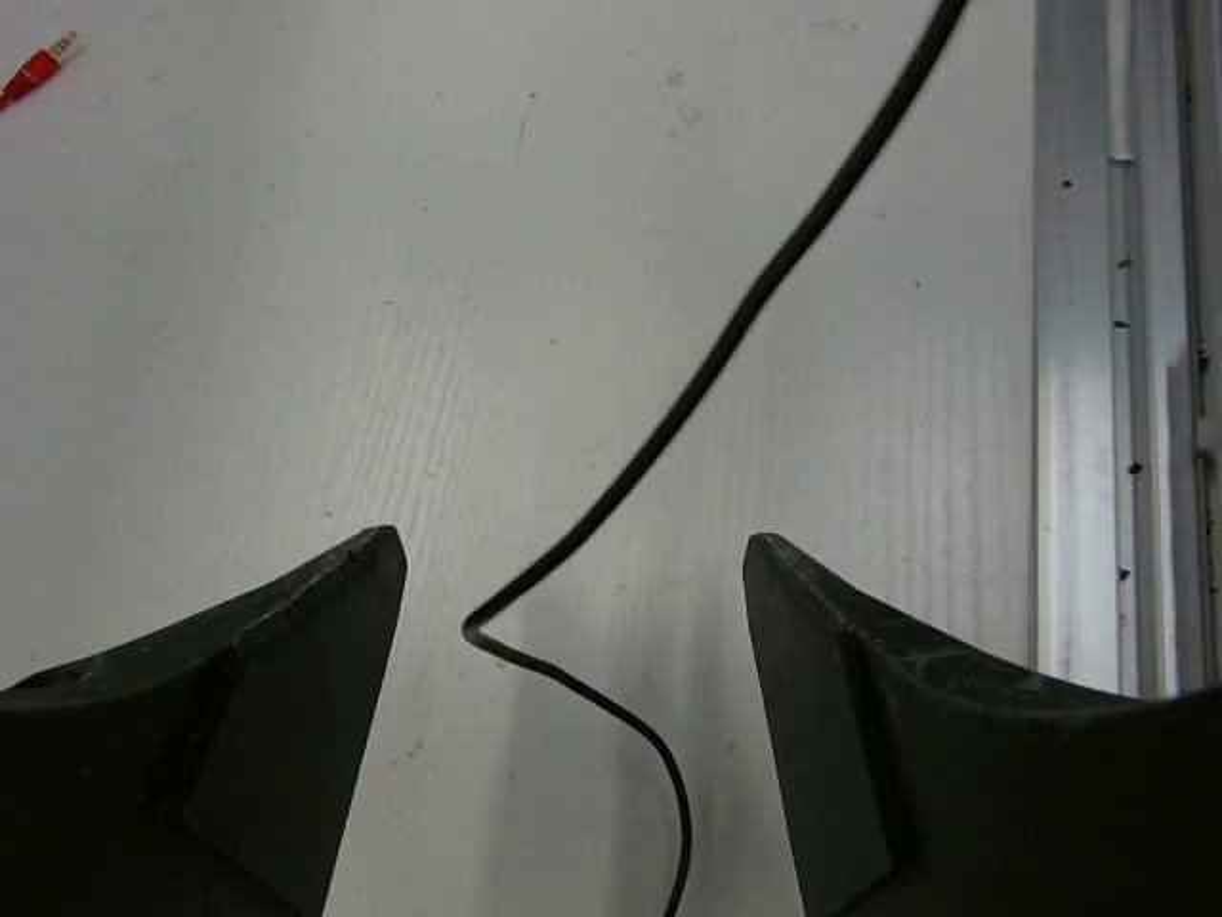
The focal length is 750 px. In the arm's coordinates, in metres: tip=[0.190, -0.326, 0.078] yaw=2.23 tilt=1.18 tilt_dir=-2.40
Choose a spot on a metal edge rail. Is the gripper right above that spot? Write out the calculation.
Metal edge rail: pixel (1098, 383)
Where the gripper would land: (622, 587)
Error right in the image ≈ 0.126 m
Error up in the image ≈ 0.049 m
Image right, in the arm's axes = (cos(yaw), sin(yaw)) = (cos(2.23), sin(2.23)) = (-0.612, 0.790)
Image up, in the arm's axes = (-sin(yaw), cos(yaw)) = (-0.790, -0.612)
Move = error right × image right + error up × image up = 0.126 × (-0.612, 0.790) + 0.049 × (-0.790, -0.612) = (-0.116, 0.070) m
Goal = tip + move = (0.190, -0.326) + (-0.116, 0.070) = (0.074, -0.256) m
Length of the move = √((-0.116)² + 0.070²) = 0.135 m
Lined up (within 0.02 m)? 0.135 ≥ 0.02, so no
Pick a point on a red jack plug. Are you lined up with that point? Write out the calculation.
Red jack plug: pixel (41, 73)
Where the gripper would land: (622, 587)
Error right in the image ≈ -0.236 m
Error up in the image ≈ 0.210 m
Image right, in the arm's axes = (cos(yaw), sin(yaw)) = (cos(2.23), sin(2.23)) = (-0.612, 0.790)
Image up, in the arm's axes = (-sin(yaw), cos(yaw)) = (-0.790, -0.612)
Move = error right × image right + error up × image up = -0.236 × (-0.612, 0.790) + 0.210 × (-0.790, -0.612) = (-0.021, -0.315) m
Goal = tip + move = (0.190, -0.326) + (-0.021, -0.315) = (0.169, -0.641) m
Length of the move = √((-0.021)² + (-0.315)²) = 0.316 m
Lined up (within 0.02 m)? 0.316 ≥ 0.02, so no
